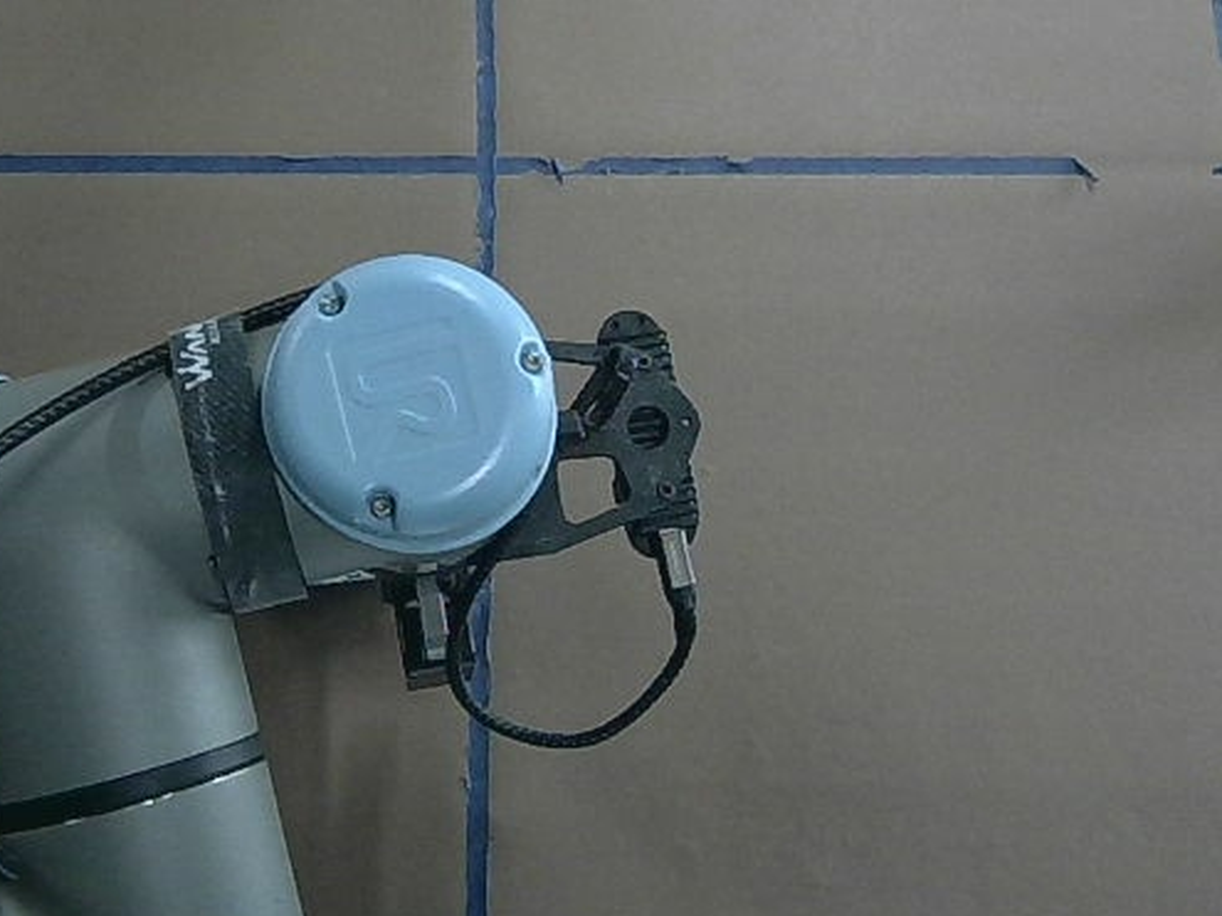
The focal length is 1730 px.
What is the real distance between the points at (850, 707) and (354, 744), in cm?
22.9
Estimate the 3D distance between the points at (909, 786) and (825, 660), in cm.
6.7
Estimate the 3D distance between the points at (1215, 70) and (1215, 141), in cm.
4.8
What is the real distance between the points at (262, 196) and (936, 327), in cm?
34.9
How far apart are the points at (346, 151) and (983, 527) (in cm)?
37.2
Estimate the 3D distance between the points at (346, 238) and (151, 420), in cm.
43.8
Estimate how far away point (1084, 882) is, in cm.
77.2
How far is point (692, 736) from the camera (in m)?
0.79
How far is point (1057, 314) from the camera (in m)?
0.87
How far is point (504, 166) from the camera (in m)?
0.90
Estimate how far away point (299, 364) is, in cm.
43.4
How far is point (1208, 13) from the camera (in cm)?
93.6
